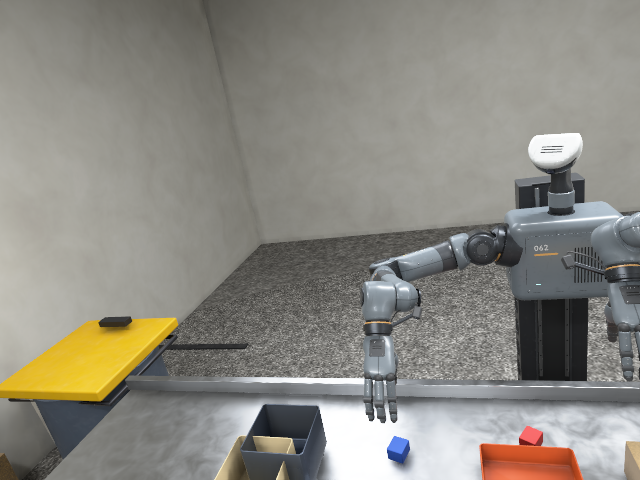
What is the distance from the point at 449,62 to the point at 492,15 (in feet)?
1.749

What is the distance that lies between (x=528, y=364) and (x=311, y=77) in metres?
3.911

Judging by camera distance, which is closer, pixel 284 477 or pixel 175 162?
pixel 284 477

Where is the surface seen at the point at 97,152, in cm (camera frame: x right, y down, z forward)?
(-159.0, -62.5, 308.6)

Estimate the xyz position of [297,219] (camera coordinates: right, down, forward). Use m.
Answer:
(-0.277, -0.252, 5.311)

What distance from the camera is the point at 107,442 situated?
1.229 m

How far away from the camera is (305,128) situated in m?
4.879

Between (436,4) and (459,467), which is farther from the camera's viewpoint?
(436,4)

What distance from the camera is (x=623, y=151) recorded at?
4179 millimetres

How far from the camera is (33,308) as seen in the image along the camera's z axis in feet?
8.287

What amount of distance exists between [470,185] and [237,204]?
261.6 cm

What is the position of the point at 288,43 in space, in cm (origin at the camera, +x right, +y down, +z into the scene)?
(-33.5, -209.1, 459.7)

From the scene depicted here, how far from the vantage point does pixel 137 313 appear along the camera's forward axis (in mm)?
3333

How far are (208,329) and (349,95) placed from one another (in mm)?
2805

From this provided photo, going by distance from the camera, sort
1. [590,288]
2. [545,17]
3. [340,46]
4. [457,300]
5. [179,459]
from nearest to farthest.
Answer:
[179,459] → [590,288] → [457,300] → [545,17] → [340,46]

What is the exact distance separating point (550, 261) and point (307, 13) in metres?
4.102

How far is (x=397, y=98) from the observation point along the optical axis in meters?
4.521

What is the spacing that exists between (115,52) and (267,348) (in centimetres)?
255.2

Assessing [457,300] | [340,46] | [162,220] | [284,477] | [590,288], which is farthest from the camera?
[340,46]

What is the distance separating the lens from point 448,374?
2.547 metres

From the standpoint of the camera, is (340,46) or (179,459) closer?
(179,459)

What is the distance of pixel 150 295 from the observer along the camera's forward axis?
11.450 feet

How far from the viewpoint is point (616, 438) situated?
93.9 centimetres
